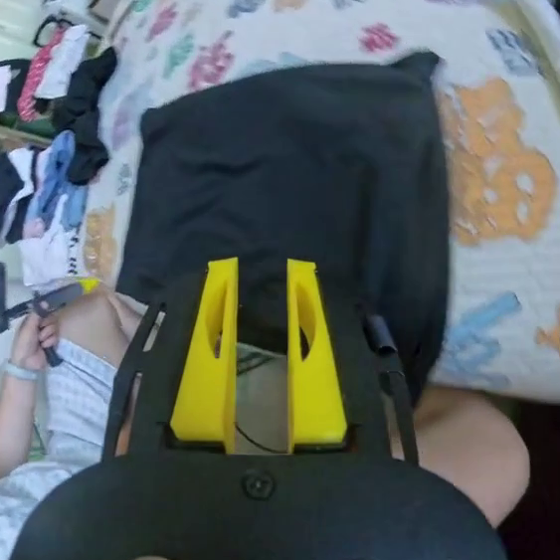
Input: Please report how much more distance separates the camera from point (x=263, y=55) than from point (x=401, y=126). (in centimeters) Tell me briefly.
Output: That's about 9.7 cm.
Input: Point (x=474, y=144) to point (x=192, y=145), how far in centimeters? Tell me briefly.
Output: About 32.8 cm, straight-line.
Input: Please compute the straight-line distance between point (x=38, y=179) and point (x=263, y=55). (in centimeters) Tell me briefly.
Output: That's roughly 60.1 cm.
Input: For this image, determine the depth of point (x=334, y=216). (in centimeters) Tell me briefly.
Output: 25.0 cm or so.
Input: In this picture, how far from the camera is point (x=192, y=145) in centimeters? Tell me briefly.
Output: Somewhere near 33.7 cm.
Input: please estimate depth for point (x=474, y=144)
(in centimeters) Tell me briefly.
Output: About 19.8 cm from the camera.
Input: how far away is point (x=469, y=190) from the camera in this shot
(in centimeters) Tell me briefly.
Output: Around 20.2 cm.
